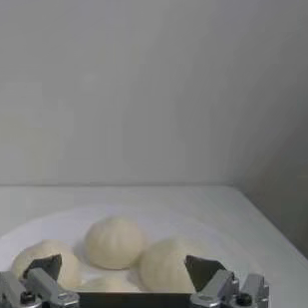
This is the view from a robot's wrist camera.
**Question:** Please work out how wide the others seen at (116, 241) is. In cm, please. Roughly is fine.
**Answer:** 7 cm

